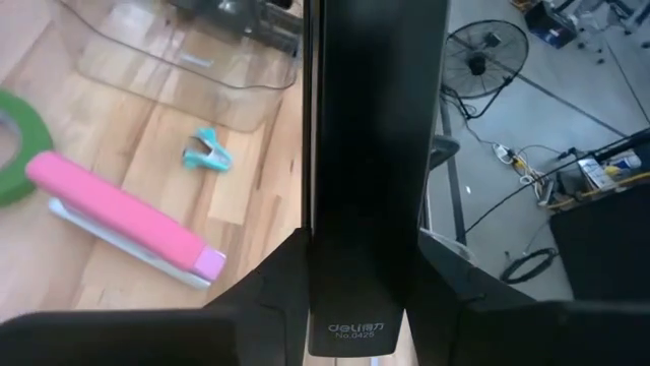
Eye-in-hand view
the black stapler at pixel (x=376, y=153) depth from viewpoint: 3.1 in
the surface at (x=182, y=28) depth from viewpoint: 18.4 in
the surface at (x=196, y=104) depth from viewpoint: 16.3 in
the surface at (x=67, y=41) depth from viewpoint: 13.6 in
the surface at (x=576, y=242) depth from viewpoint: 81.5 in
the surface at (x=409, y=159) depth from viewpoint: 3.1 in
